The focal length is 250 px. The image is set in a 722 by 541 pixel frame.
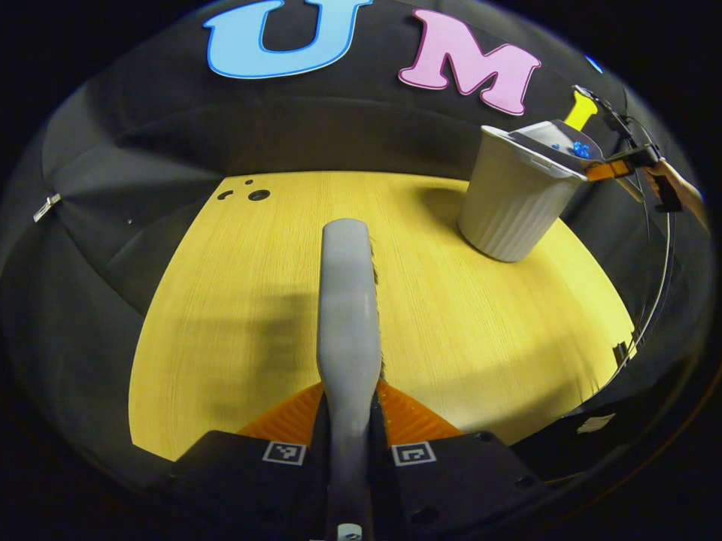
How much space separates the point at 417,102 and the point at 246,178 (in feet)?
1.693

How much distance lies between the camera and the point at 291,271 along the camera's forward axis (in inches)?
14.49

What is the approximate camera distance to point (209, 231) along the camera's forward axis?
419 mm

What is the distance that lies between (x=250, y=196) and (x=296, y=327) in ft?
1.342

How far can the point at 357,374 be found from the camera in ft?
0.357

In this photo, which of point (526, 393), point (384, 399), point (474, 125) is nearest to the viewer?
point (384, 399)

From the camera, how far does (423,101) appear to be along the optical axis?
433 millimetres

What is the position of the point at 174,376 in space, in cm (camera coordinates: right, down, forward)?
(-24.4, 15.8, 21.6)

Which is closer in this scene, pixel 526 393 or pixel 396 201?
pixel 526 393

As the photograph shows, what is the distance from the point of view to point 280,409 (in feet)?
0.327

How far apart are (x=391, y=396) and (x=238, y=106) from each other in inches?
24.93

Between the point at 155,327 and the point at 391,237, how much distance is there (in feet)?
1.484

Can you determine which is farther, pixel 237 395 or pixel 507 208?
pixel 507 208

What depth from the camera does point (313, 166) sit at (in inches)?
23.25

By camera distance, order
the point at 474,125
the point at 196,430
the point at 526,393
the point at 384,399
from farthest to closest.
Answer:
1. the point at 474,125
2. the point at 526,393
3. the point at 196,430
4. the point at 384,399

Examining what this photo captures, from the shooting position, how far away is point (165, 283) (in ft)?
1.036

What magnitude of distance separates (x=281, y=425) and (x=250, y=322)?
0.241 meters

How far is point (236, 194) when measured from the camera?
0.527 metres

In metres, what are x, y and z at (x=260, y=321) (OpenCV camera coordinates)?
(-0.136, 0.079, 0.299)

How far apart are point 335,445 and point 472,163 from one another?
31.50 inches

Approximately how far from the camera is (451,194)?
62.1 centimetres

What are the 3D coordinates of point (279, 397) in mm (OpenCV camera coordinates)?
(-93, 168, 231)

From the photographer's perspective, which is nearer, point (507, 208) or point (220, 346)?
point (220, 346)
